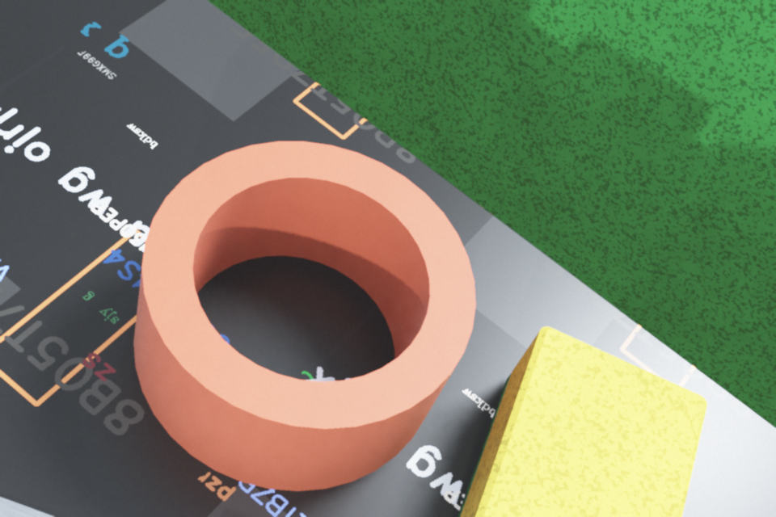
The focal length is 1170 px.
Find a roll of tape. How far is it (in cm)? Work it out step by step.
Location: (331, 230)
Opposite edges: (283, 489), (326, 144)
Size in pixels = sqrt((326 - 283)^2 + (489 - 144)^2) = 348 px
Real size: about 11.6 cm
Distance from the camera = focal length * real size / size in pixels = 1170 * 11.6 / 348 = 39.0 cm
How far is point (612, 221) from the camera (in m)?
0.745
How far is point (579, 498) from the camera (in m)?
0.358
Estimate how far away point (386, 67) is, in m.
0.786
